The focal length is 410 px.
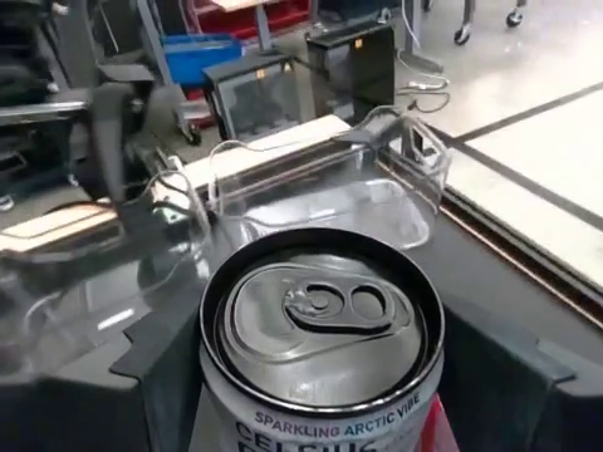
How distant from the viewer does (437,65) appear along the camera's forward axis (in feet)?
10.263

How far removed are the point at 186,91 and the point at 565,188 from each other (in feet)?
7.197

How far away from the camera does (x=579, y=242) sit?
5.393ft

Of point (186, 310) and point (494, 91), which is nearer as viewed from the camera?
point (186, 310)

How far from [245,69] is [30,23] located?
1852mm

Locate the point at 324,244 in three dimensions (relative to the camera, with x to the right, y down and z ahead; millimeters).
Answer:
(6, 5, 110)

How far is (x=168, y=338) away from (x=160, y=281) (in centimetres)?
45.7

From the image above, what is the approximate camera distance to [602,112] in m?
2.402

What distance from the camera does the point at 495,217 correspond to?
489mm

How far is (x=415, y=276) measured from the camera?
0.098 m

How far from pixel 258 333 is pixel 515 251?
443mm

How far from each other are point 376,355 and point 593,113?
293.2 centimetres

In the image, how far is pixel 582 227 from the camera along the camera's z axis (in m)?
1.704

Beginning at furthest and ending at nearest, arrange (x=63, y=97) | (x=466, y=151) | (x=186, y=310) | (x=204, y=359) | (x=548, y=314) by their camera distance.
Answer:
(x=466, y=151), (x=548, y=314), (x=63, y=97), (x=186, y=310), (x=204, y=359)

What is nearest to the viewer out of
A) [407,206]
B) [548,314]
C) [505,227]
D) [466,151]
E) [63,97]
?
[63,97]

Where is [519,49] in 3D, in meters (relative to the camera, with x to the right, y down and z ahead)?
(1.709, -1.388, 3.266)

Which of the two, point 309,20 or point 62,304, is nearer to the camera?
point 62,304

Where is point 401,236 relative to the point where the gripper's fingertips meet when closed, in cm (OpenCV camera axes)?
(11.8, -0.6, 40.2)

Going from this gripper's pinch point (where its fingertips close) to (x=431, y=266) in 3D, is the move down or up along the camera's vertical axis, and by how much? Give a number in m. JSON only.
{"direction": "down", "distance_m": 0.027}

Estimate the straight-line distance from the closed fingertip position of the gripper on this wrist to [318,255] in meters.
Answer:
0.011

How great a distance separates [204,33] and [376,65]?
1499 mm

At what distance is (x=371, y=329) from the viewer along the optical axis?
8.5cm

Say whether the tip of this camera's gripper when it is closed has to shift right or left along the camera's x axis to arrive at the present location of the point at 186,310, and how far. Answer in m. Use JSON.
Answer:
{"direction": "left", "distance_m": 0.030}

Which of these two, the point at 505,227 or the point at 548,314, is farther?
the point at 505,227

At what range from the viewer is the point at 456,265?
0.464m

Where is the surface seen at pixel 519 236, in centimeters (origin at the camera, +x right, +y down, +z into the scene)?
(23.8, 1.2, 45.7)

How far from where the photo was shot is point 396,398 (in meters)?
0.075
